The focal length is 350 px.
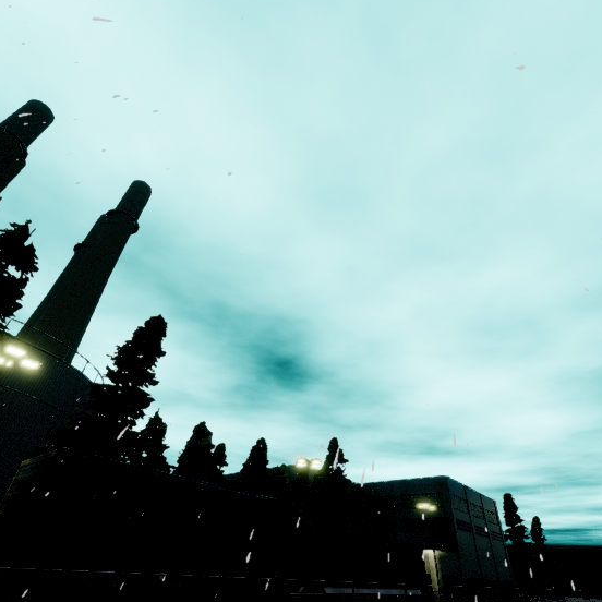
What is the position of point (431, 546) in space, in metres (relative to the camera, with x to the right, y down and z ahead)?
(19.02, 35.99, 49.37)

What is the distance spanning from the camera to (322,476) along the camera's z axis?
121ft

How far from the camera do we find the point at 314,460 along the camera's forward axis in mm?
29174

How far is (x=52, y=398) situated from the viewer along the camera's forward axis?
24.7 meters

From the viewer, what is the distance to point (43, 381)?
24.2m

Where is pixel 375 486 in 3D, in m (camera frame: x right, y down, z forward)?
(13.02, 32.46, 59.25)

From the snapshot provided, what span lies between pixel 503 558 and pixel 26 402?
75798mm

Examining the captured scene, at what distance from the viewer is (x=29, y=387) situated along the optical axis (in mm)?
23339

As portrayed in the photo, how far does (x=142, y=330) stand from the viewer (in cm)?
2602

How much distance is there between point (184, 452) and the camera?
142ft

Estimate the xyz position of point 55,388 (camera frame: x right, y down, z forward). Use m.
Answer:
(-17.27, 6.32, 24.91)

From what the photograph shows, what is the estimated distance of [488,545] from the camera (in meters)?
56.4

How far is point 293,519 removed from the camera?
54.3ft
